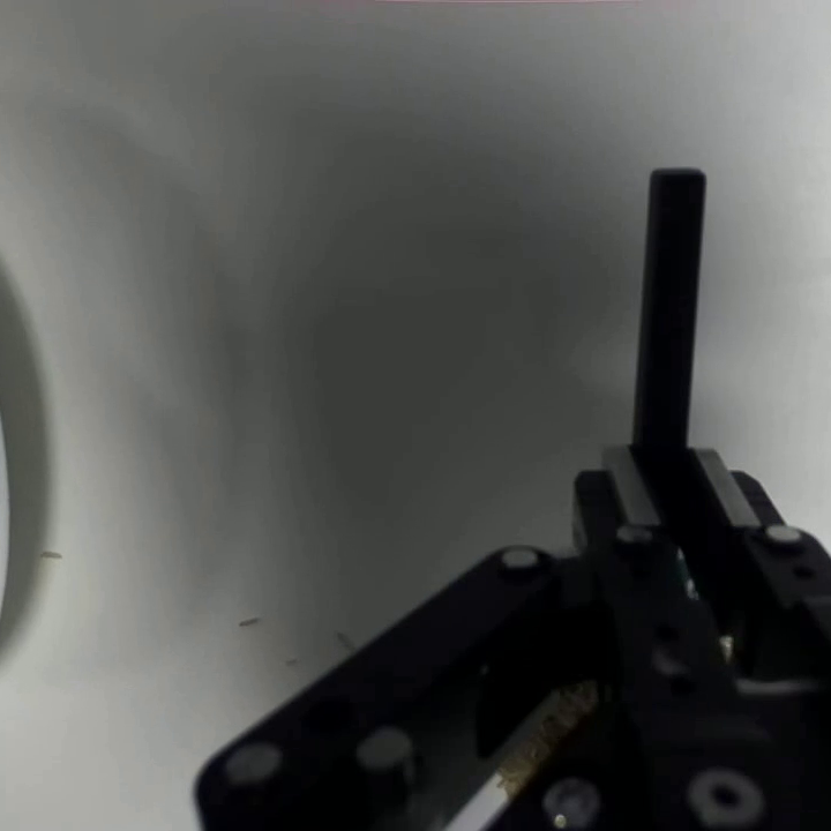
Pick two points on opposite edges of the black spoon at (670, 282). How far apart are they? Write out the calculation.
True size ≈ 5.4 cm
Opposite edges: (659, 452), (678, 169)
Size in pixels = √((678 - 659)² + (452 - 169)²) = 284 px
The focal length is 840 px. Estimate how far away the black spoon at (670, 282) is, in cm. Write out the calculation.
Distance from the camera = focal length × true size / size in pixels = 840 × 5.4 / 284 = 16.0 cm
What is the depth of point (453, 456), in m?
0.281
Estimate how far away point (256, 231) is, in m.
0.271
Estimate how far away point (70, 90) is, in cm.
26.7
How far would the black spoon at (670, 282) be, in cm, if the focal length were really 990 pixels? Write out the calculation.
Distance from the camera = focal length × true size / size in pixels = 990 × 5.4 / 284 = 18.8 cm
